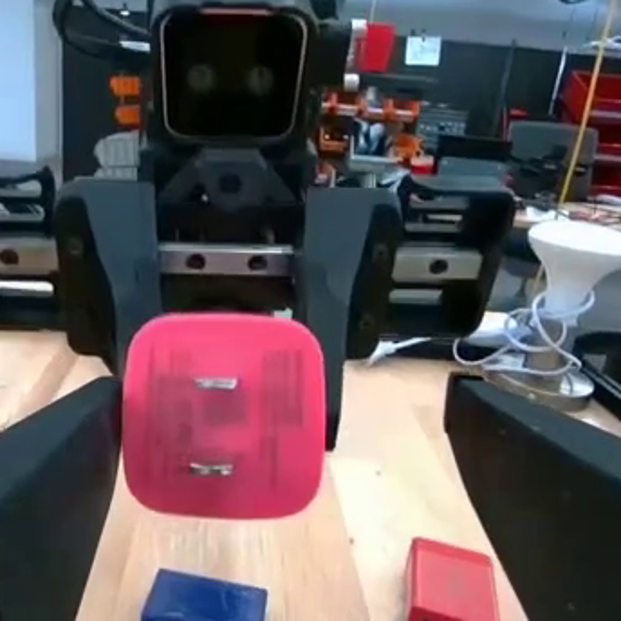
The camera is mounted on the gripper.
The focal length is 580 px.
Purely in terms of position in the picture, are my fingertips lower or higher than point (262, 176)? lower
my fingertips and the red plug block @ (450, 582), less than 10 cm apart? no
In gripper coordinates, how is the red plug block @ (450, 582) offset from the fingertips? 11.1 cm right / 19.8 cm down / 14.6 cm forward
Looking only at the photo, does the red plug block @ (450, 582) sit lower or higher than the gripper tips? lower
